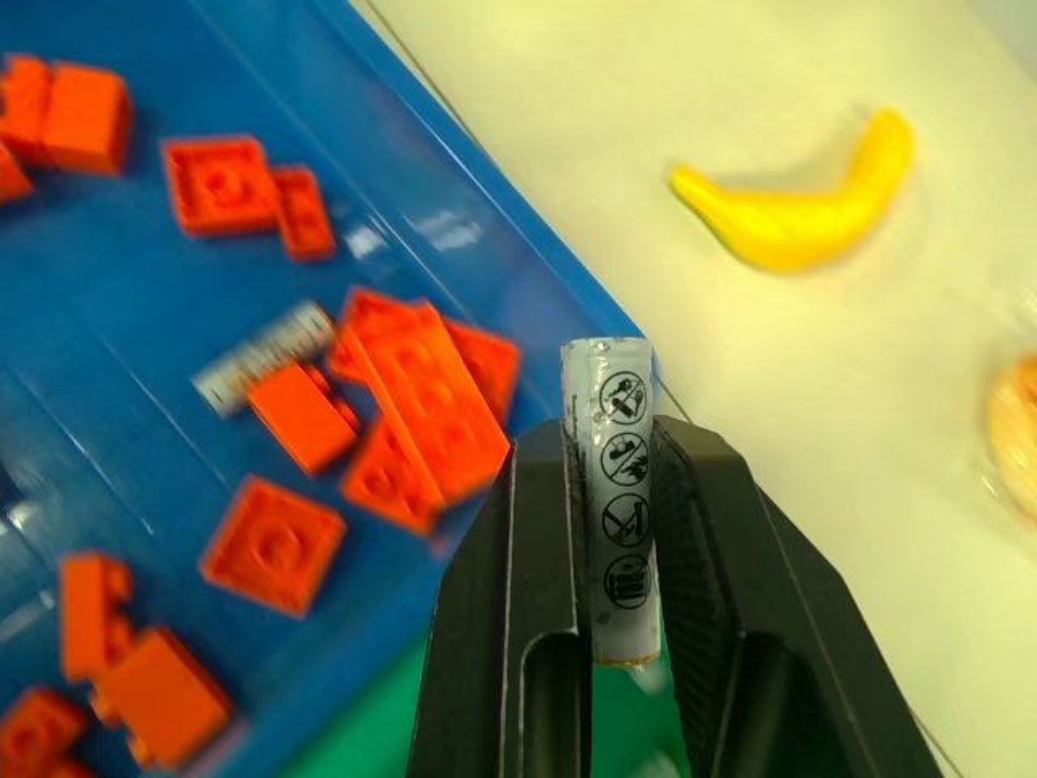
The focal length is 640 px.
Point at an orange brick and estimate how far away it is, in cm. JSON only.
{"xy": [279, 538], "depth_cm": 19.0}
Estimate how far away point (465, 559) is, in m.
0.07
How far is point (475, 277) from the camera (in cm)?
22.6
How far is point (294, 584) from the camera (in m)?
0.19
